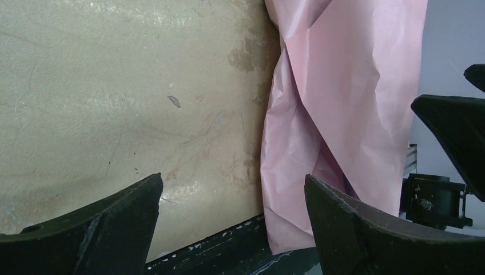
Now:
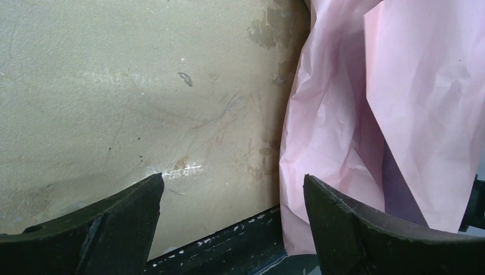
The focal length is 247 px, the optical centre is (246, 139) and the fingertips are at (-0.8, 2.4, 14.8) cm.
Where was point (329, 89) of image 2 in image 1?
[299, 103]
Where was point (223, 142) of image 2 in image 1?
[209, 155]
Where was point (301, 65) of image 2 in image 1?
[274, 83]
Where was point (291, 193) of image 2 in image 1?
[272, 196]
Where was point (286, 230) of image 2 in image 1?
[270, 231]
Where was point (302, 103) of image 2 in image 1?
[277, 116]
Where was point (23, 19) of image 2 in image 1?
[41, 59]
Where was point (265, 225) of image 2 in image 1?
[252, 231]
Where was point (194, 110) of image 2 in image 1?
[182, 128]
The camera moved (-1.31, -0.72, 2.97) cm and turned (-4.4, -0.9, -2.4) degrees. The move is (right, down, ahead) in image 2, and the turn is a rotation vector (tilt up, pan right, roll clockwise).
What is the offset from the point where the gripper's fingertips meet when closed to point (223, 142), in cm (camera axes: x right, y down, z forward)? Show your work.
Same point in image 1: (209, 155)
Lens distortion: small
With the camera's turn undone = (209, 155) rotated by (4.4, 0.9, 2.4) degrees = (213, 135)
Disparity in x = 213 - 223 = -10 px
Pixels from centre = 213 - 246 = -33 px
Depth = (focal length * move right - pixels from centre * move ahead) / disparity = (247 * (-1.31) - (-33) * 2.97) / (-10) = (-323.57 - (-98.01)) / (-10) = -225.56 / (-10) = 22.6 cm
Right of the camera = (x - centre x) * depth / focal length = (223 - 246) * 22.6 / 247 = -2.1 cm
Down from the camera = (y - centre y) * depth / focal length = (142 - 139) * 22.6 / 247 = 0.3 cm
Offset = (right, down, depth) - fingertips = (-2.1, 0.3, 22.6) - (-0.8, 2.4, 14.8) = (-1.3, -2.1, 7.8) cm
Between the fingers? no
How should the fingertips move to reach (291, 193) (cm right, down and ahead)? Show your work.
Same point in image 1: (272, 196)
Lens distortion: small
With the camera's turn undone = (272, 196) rotated by (4.4, 0.9, 2.4) degrees = (274, 178)
Disparity in x = 274 - 291 = -17 px
Pixels from centre = 274 - 246 = 28 px
Depth = (focal length * move right - pixels from centre * move ahead) / disparity = (247 * (-1.31) - 28 * 2.97) / (-17) = (-323.57 - 83.16) / (-17) = -406.73 / (-17) = 23.9 cm
Right of the camera = (x - centre x) * depth / focal length = (291 - 246) * 23.9 / 247 = 4.4 cm
Down from the camera = (y - centre y) * depth / focal length = (193 - 139) * 23.9 / 247 = 5.2 cm
Offset = (right, down, depth) - fingertips = (4.4, 5.2, 23.9) - (-0.8, 2.4, 14.8) = (5.2, 2.8, 9.1) cm
Between the fingers? no
